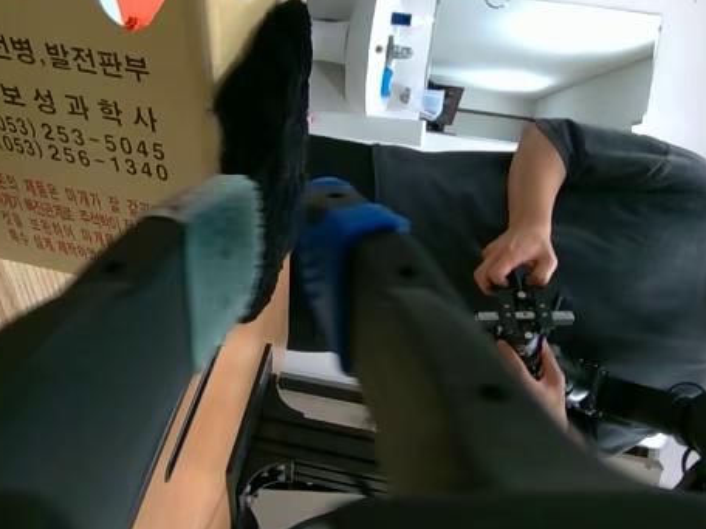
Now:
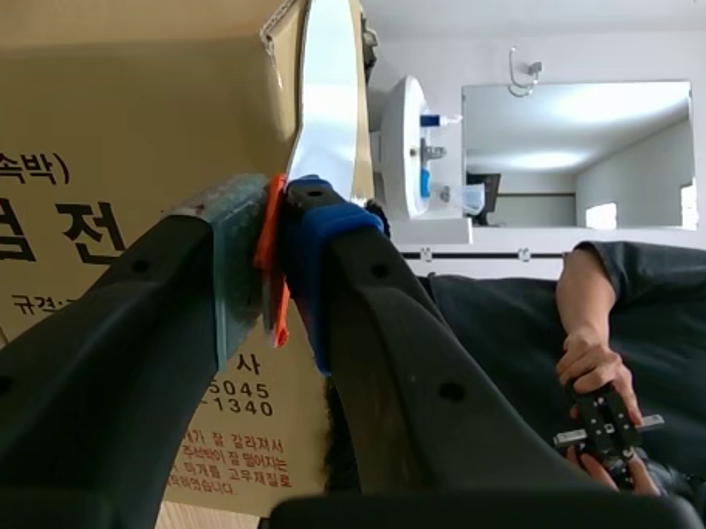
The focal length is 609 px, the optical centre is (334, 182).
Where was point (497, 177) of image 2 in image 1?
[460, 90]
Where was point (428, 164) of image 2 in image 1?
[392, 63]
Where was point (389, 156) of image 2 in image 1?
[354, 49]
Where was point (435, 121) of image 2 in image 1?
[407, 20]
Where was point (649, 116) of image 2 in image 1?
[616, 48]
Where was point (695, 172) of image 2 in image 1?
[647, 110]
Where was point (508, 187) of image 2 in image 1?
[469, 104]
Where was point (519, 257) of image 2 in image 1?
hidden
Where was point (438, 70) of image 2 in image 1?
out of view
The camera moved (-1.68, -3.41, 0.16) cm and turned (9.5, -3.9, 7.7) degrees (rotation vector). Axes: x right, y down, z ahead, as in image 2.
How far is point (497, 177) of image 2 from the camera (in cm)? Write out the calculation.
Same point in image 1: (460, 90)
Lens distortion: small
Without the rotation = (460, 90) rotated by (-9.5, 3.9, -7.7) degrees = (495, 172)
Disparity in y = 172 - 177 = -5 px, too small to triangulate
Depth: about 280.3 cm
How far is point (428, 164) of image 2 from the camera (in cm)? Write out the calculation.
Same point in image 1: (392, 63)
Lens distortion: small
Without the rotation = (392, 63) rotated by (-9.5, 3.9, -7.7) degrees = (423, 155)
Disparity in y = 155 - 164 = -9 px, too small to triangulate
Depth: about 243.1 cm
